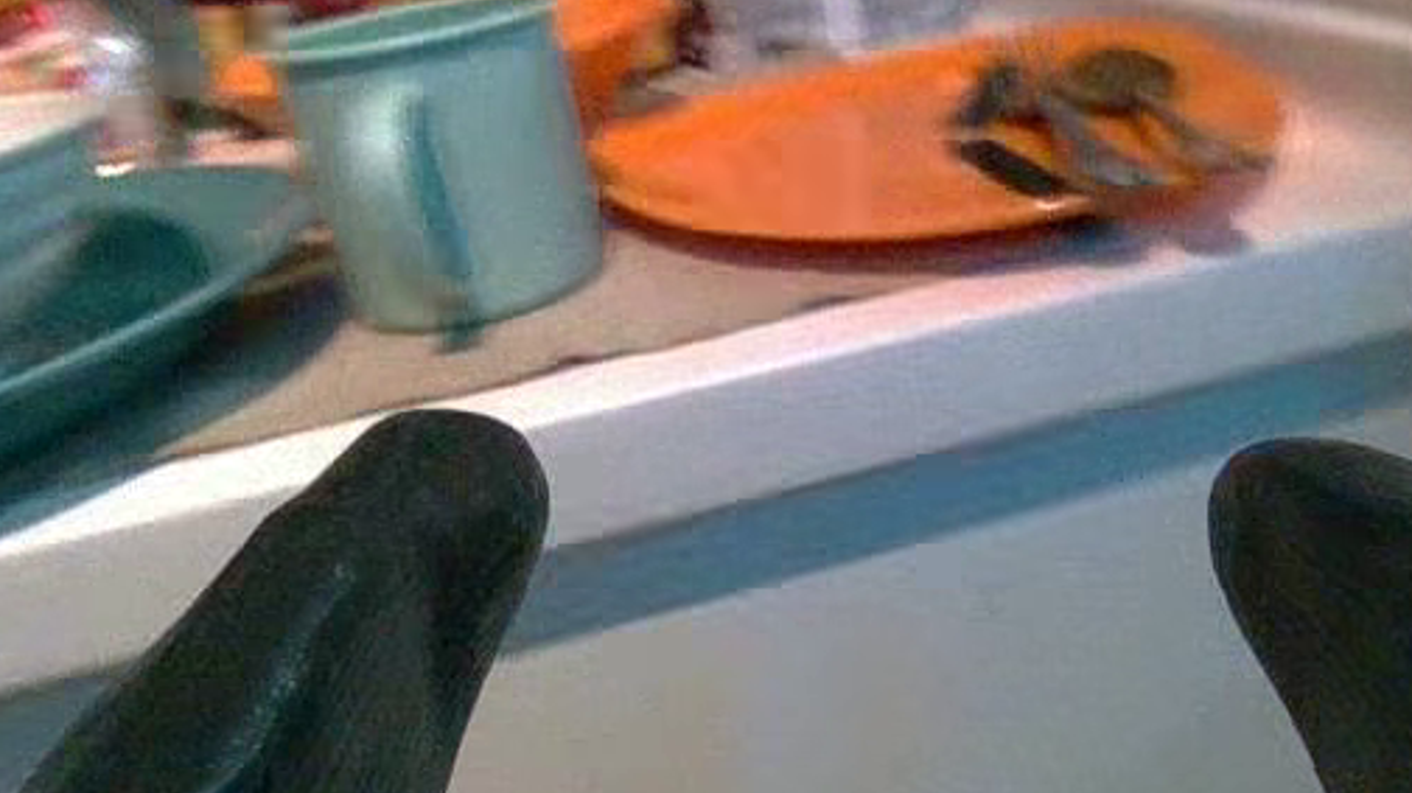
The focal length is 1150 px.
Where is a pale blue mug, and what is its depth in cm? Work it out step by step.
Pixel: (435, 110)
Edges: (316, 190), (579, 131)
Size in the image = sqrt((579 - 316)**2 + (190 - 131)**2) = 270 px
Actual size ~ 7.3 cm
Distance = focal length * actual size / size in the image = 1150 * 7.3 / 270 = 31.1 cm
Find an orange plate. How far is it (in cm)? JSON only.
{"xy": [735, 169], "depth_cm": 39.5}
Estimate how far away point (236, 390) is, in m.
0.297
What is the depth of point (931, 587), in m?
0.333
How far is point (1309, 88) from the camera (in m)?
0.369
